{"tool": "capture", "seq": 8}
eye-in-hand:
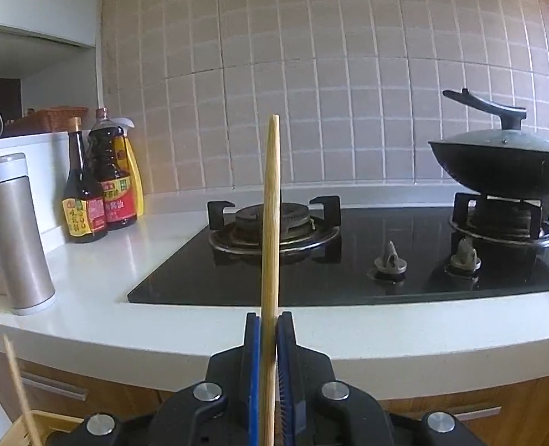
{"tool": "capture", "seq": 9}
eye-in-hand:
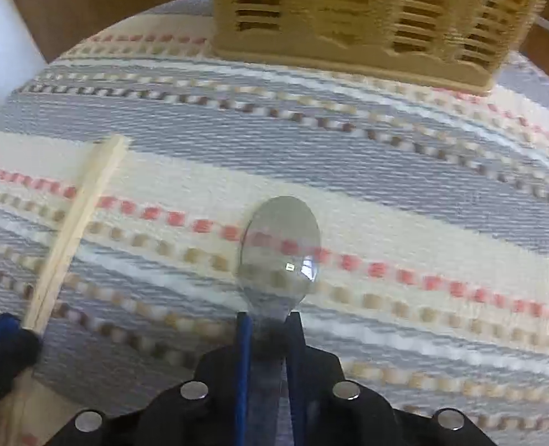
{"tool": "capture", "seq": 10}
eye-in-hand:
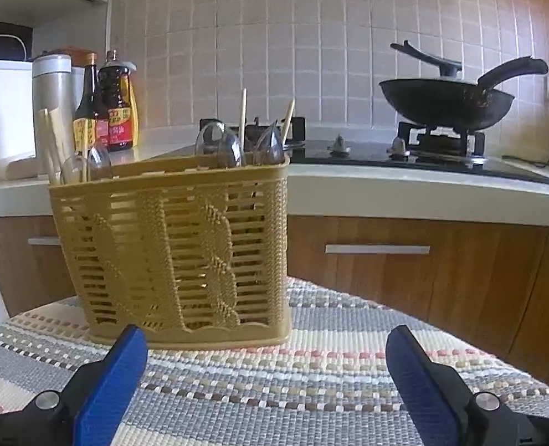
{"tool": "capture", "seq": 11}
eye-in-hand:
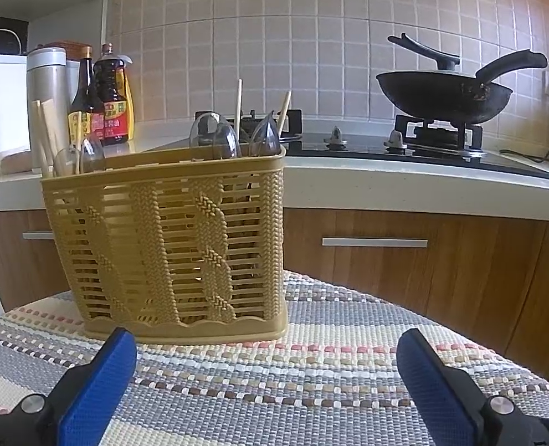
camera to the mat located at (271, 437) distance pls 6.8 inches
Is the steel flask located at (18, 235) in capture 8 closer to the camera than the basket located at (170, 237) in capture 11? No
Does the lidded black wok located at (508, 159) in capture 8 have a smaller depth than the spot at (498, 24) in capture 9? No
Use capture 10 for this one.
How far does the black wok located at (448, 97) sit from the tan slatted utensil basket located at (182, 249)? 21.9 inches
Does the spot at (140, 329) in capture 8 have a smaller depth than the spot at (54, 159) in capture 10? No
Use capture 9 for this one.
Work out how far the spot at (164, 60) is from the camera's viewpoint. 7.3 inches
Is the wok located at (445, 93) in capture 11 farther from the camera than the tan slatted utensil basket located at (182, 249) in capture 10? Yes
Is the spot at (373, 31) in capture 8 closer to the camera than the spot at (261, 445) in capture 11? No
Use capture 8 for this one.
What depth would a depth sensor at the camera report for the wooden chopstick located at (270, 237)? 5.3 inches
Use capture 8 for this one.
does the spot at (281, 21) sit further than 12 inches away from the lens Yes
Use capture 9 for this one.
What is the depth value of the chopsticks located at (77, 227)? 5.6 inches
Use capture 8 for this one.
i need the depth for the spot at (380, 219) 24.5 inches
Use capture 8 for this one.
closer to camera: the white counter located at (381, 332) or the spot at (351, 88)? The white counter located at (381, 332)
